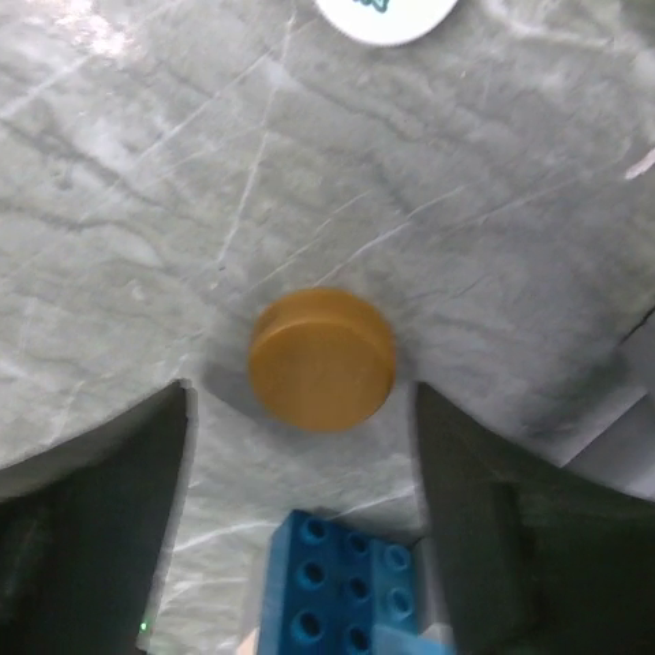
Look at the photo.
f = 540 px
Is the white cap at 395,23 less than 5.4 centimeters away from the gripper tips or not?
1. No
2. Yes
1.
